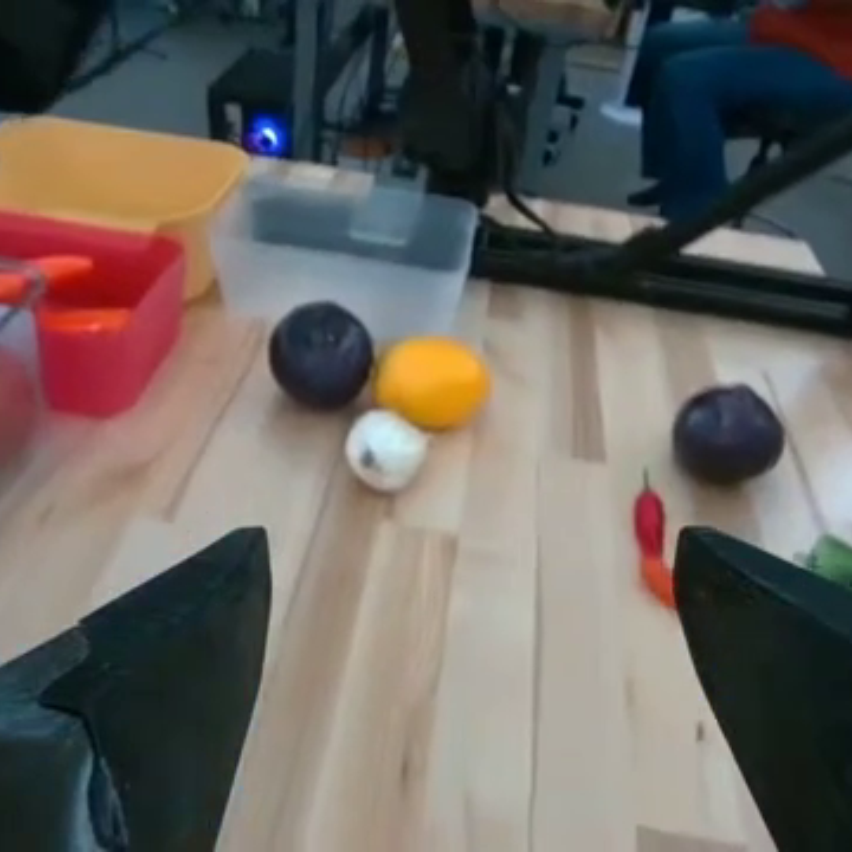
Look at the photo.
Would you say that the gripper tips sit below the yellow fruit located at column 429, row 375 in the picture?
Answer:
yes
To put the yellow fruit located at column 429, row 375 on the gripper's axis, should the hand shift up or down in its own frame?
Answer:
down
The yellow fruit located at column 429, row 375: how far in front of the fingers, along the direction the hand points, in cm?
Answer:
about 35.8cm
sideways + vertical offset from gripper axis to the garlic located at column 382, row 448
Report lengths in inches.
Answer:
left by 0.9in; down by 3.9in
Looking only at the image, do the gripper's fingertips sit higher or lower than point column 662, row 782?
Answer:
higher
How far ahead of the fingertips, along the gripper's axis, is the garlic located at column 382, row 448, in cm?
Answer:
about 30.5cm
